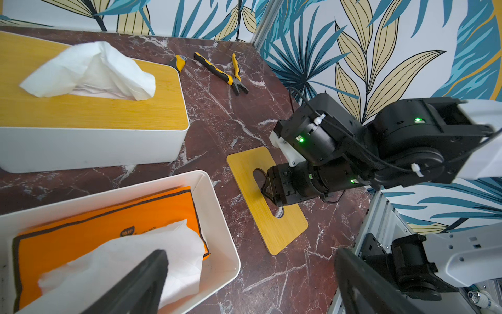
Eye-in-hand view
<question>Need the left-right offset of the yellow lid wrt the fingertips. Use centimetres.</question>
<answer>left by 19.9</answer>
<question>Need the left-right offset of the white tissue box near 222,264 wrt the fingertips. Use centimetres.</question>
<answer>left by 3.6</answer>
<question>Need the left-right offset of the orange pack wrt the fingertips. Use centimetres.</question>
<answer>left by 17.5</answer>
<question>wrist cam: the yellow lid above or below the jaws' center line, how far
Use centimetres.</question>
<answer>up by 4.1</answer>
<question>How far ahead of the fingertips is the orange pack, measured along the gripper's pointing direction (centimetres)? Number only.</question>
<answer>4.3</answer>
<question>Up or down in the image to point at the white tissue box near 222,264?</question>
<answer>down</answer>
